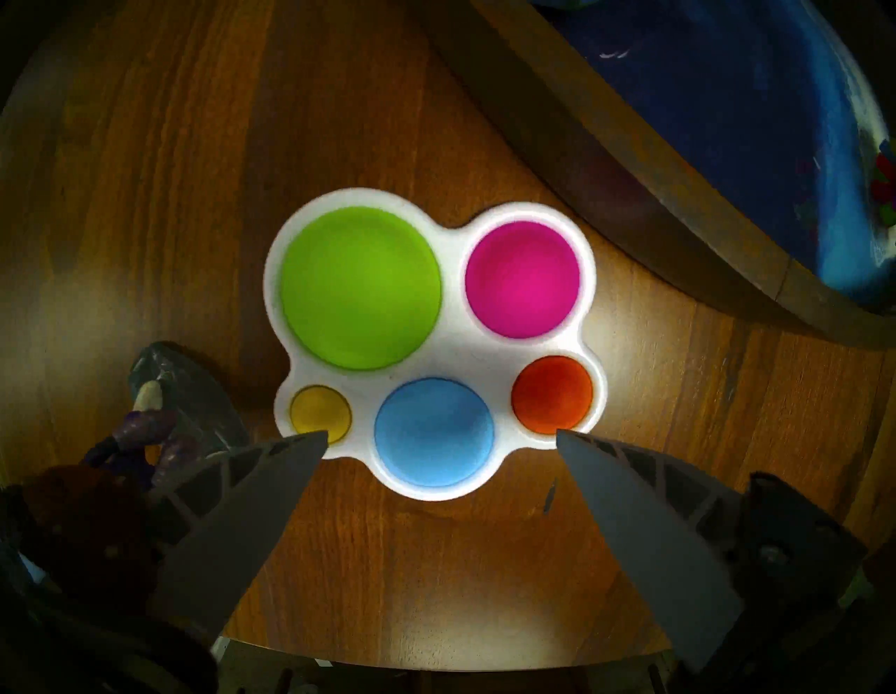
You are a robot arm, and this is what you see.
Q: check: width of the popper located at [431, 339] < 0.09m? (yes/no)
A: no
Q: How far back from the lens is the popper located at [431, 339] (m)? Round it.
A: approx. 0.13m
